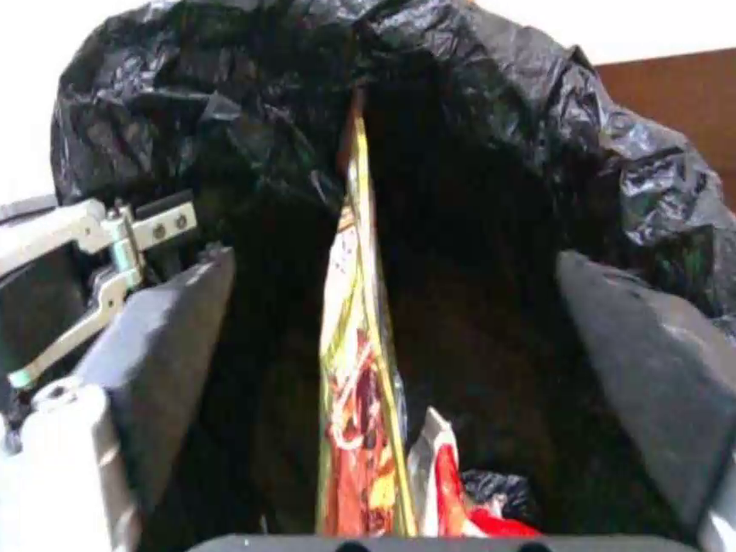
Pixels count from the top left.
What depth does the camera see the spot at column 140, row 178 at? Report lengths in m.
about 0.184 metres
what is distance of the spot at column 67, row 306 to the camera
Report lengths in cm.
about 16.2 centimetres
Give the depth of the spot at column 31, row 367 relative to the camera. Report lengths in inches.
about 5.9 inches
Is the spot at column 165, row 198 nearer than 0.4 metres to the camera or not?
yes
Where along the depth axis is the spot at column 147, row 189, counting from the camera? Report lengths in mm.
about 189 millimetres
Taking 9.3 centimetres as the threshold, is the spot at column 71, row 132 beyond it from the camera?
yes
